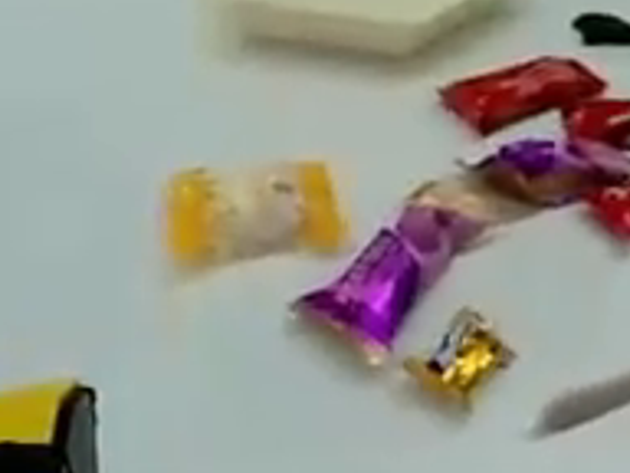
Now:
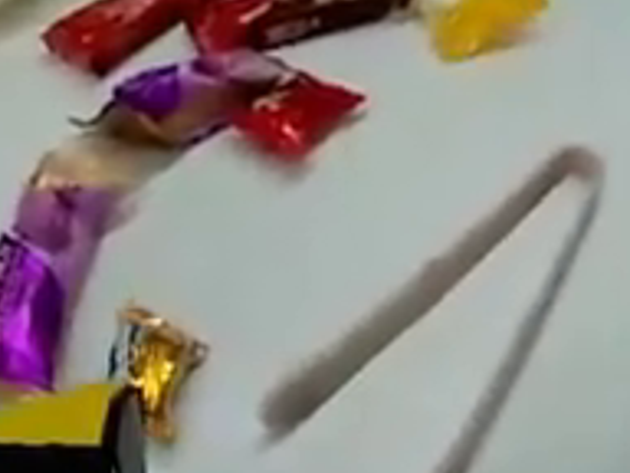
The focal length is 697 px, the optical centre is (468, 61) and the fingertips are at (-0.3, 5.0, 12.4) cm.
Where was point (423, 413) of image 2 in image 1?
out of view
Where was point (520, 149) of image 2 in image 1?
out of view
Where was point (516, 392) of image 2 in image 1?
out of view
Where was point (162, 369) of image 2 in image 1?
[482, 358]
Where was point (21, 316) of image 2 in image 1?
[384, 289]
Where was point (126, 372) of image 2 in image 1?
[453, 352]
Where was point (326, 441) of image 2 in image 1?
[579, 447]
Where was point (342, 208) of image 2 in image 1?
out of view
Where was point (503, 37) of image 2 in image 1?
out of view
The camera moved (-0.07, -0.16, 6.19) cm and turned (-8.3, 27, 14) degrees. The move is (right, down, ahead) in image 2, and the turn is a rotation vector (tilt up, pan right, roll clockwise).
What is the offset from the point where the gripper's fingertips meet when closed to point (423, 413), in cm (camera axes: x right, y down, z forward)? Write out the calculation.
In image 1: out of view, so can't triangulate
Depth by eye ≈ 16.8 cm
Right of the camera ≈ -1.2 cm
Down from the camera ≈ 9.3 cm
From the fingertips = (right, down, depth) - fingertips = (-1.2, 9.3, 16.8) - (-0.3, 5.0, 12.4) = (-0.9, 4.3, 4.4) cm
If I closed now, would that point be between the fingertips? no
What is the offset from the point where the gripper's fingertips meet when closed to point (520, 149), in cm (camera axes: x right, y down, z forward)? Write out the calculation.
In image 1: out of view, so can't triangulate
Depth by eye ≈ 25.5 cm
Right of the camera = (x - centre x) × depth / focal length = (520 - 468) × 25.5 / 697 = 1.9 cm
Down from the camera = (y - centre y) × depth / focal length = (149 - 61) × 25.5 / 697 = 3.2 cm
From the fingertips = (right, down, depth) - fingertips = (1.9, 3.2, 25.5) - (-0.3, 5.0, 12.4) = (2.2, -1.8, 13.1) cm
If I closed now, would that point be between the fingertips? no
